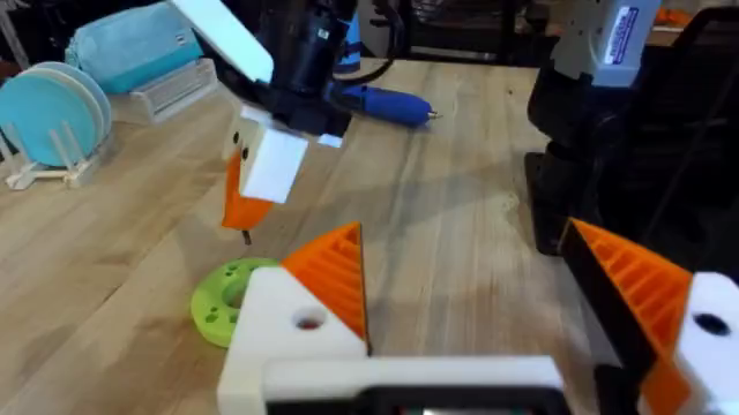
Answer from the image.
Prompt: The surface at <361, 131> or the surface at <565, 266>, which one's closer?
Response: The surface at <565, 266>.

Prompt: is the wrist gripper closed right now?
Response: No, its jaws are open.

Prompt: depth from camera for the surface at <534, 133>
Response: 0.637 metres.

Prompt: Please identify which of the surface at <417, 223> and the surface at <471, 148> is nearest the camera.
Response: The surface at <417, 223>.

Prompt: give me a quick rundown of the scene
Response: A light wooden table is seen from a gripper with white and orange jaws at the bottom of the frame. Another robot arm with an orange-tipped gripper reaches down near a lime green ring-shaped part with holes. Behind it are light blue plates in a white rack, a light blue pouch on a white rack-like holder, and a dark blue object.

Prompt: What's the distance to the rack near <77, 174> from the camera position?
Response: 0.520 metres.

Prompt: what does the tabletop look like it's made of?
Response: It looks like wood, with a light grain.

